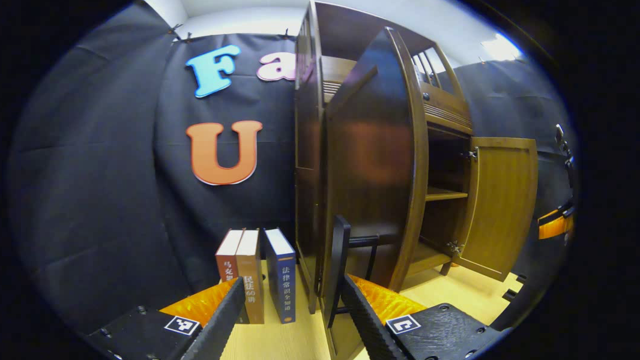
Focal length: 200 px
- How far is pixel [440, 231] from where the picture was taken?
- about 635 mm
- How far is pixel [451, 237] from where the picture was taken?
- about 577 mm
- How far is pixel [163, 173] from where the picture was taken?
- about 545 mm
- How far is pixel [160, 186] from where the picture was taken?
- about 538 mm
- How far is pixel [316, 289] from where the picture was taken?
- about 392 mm
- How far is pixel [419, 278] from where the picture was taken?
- about 549 mm
